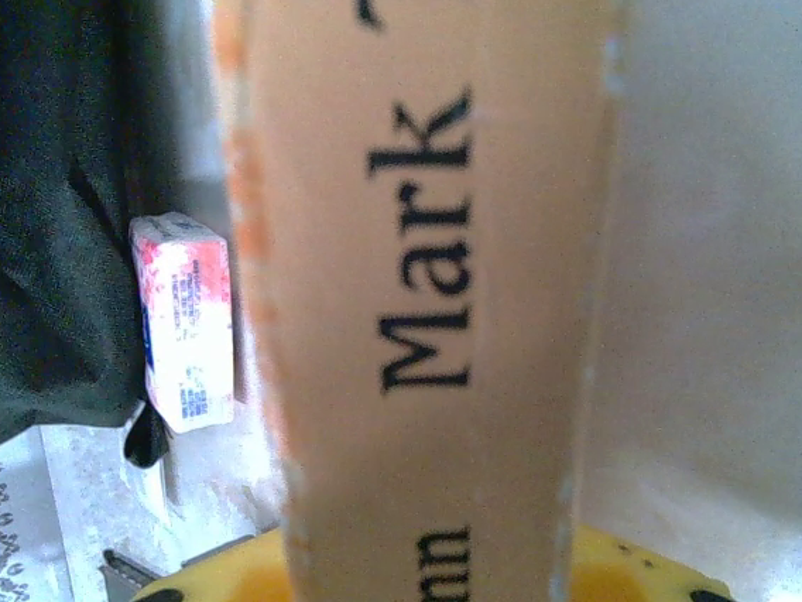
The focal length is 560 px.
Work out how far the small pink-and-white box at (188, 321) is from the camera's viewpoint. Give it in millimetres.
In this image, the depth of the small pink-and-white box at (188, 321) is roughly 211 mm.
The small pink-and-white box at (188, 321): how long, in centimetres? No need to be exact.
Tip to tip, the small pink-and-white box at (188, 321) measures about 9 cm.
